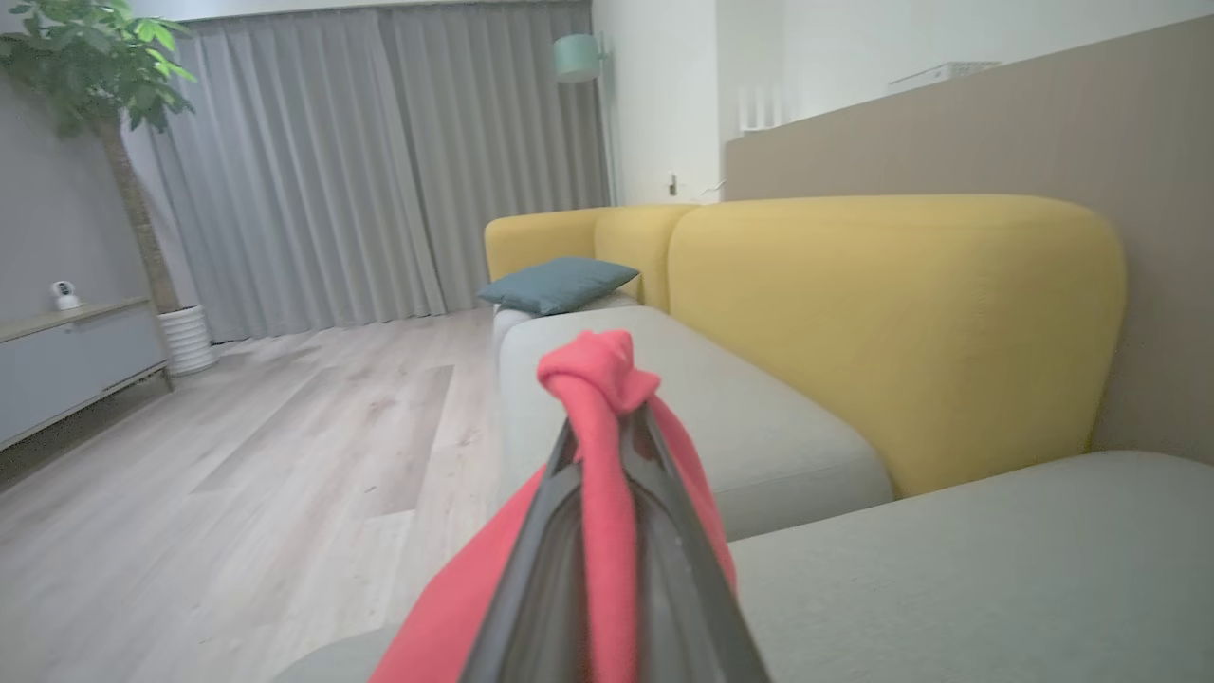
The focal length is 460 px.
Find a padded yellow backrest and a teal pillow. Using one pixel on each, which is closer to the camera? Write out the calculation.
Padded yellow backrest: pixel (925, 306), depth: about 63.6 cm
Teal pillow: pixel (558, 286), depth: about 168.0 cm
Comparison: 63.6 < 168.0
Closer to the camera: padded yellow backrest
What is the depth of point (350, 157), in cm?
316.2
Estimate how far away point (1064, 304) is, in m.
0.584
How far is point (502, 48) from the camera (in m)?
3.178
